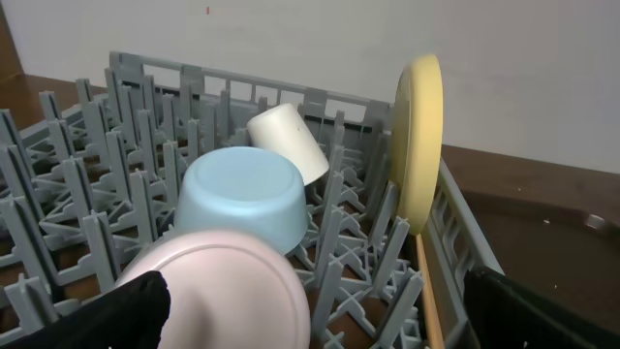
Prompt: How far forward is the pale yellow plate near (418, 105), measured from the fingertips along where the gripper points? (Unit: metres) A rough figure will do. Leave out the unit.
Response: 0.18

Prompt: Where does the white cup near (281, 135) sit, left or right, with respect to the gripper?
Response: left

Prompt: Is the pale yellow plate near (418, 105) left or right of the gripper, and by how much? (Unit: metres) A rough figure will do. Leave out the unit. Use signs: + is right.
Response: 0.09

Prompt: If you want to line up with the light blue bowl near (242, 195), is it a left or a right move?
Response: left

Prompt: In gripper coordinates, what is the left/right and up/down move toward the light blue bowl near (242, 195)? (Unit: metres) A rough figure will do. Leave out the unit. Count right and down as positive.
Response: [-0.05, 0.05]

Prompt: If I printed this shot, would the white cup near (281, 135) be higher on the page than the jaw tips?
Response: yes

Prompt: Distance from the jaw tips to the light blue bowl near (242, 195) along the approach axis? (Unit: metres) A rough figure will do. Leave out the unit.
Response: 0.14

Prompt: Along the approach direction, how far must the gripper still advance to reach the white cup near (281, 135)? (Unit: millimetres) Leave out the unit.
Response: 243

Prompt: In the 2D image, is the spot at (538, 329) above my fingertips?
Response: no

